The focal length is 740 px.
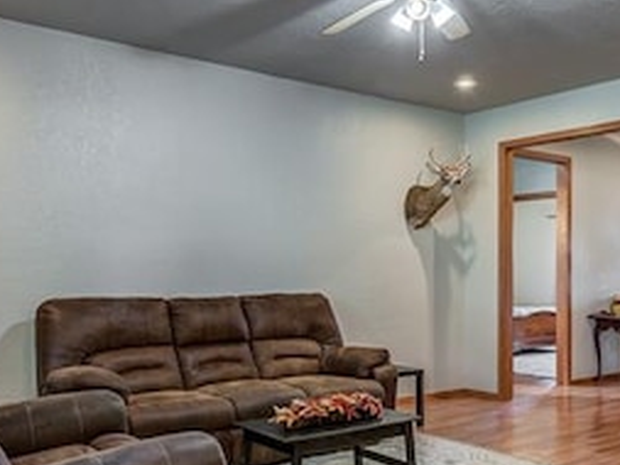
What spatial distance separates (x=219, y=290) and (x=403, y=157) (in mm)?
2266

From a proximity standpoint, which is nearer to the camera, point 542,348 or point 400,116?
point 400,116

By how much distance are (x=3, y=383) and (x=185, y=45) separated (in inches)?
98.9

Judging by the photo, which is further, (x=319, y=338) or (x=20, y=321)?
(x=319, y=338)

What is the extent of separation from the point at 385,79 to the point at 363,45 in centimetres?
96

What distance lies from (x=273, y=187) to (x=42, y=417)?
3.12m

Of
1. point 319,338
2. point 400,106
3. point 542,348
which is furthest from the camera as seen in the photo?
point 542,348

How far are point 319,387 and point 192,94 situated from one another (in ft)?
7.72

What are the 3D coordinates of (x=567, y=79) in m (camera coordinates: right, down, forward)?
(2.05, -1.21, 5.94)

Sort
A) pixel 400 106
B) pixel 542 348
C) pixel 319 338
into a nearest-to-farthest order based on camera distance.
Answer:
pixel 319 338 < pixel 400 106 < pixel 542 348

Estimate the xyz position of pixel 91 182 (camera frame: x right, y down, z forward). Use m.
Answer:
(-1.45, -0.32, 4.94)

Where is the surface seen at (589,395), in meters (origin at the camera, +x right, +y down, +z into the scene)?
(2.71, 1.59, 7.01)

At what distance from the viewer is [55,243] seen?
4766 mm

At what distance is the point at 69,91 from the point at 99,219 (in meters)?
0.85

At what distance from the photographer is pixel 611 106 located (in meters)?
5.93

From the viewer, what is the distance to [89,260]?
193 inches

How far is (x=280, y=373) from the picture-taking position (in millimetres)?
5079

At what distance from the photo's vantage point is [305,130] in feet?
20.0

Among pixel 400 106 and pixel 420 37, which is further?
pixel 400 106

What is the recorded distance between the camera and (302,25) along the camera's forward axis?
15.4 ft

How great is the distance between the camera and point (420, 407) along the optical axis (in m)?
5.20

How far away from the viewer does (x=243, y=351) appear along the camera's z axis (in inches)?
202

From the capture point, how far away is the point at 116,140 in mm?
5069
